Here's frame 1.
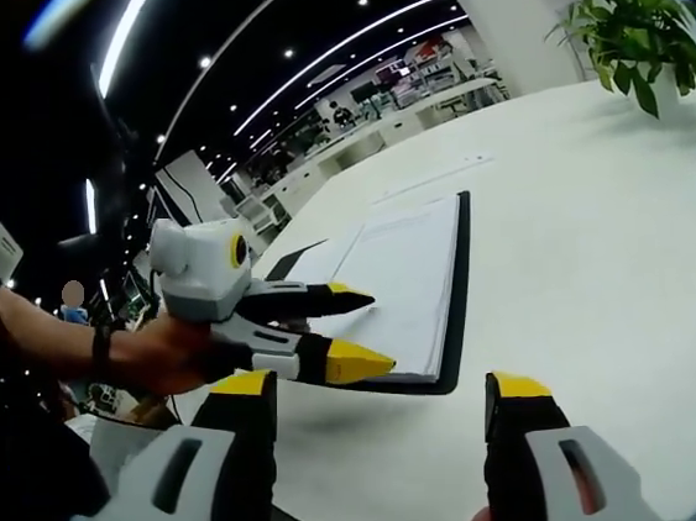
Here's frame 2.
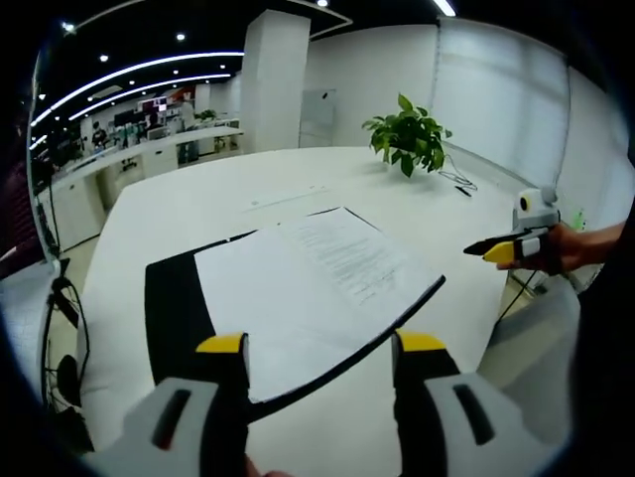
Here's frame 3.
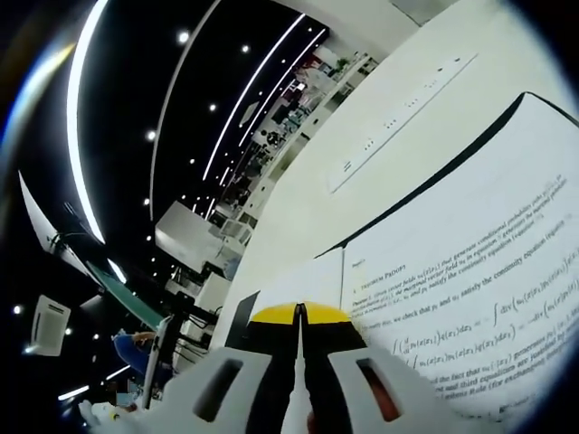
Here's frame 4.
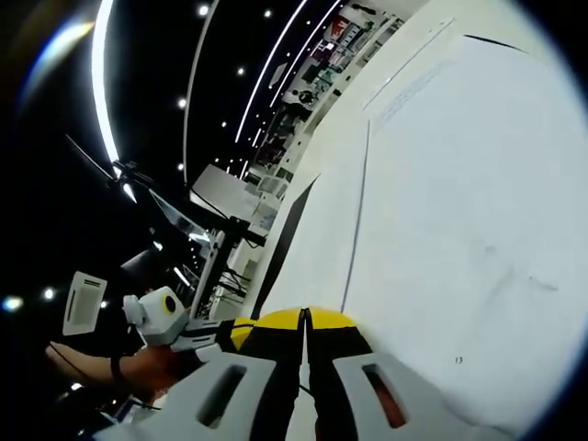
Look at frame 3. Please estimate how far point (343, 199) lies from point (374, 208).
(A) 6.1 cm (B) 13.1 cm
A

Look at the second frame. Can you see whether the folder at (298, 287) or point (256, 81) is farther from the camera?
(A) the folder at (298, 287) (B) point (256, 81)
B

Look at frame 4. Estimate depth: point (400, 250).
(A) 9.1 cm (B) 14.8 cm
A

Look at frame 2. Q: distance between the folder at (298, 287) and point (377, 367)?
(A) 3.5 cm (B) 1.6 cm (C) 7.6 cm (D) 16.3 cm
D

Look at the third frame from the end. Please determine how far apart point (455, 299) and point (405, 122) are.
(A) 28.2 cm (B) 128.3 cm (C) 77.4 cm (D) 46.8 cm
C

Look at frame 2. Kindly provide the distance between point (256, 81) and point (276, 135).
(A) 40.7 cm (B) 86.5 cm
B

